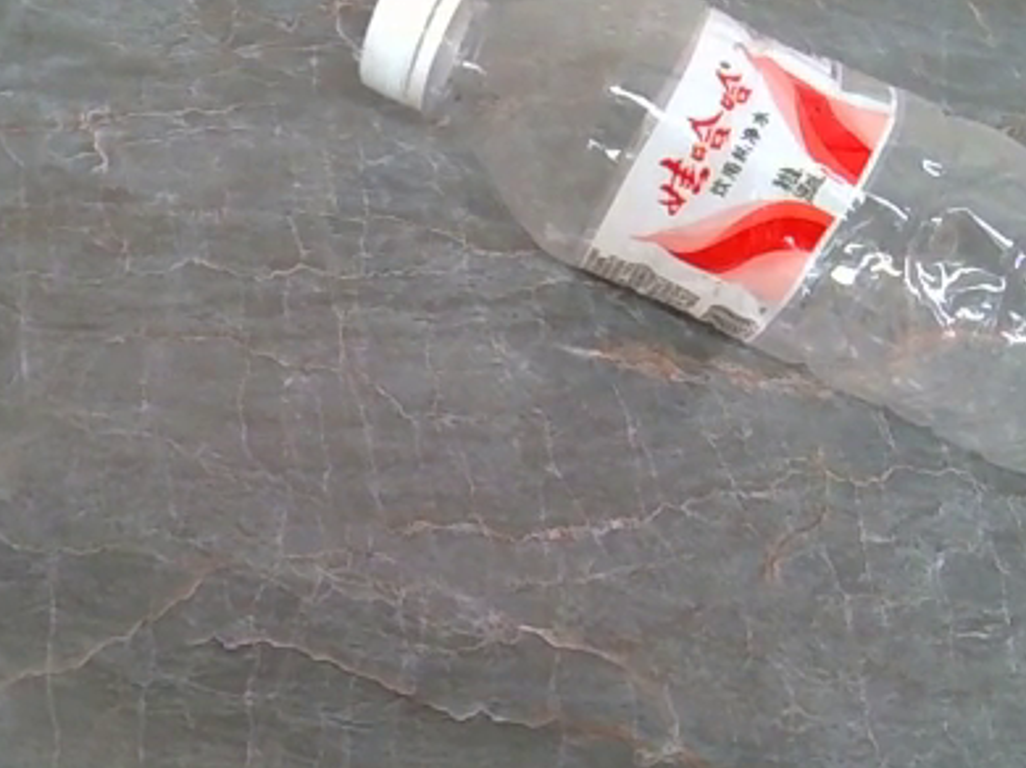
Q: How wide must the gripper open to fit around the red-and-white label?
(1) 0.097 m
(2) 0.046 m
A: (2) 0.046 m
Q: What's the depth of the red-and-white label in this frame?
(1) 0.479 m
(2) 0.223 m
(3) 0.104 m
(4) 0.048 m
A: (2) 0.223 m
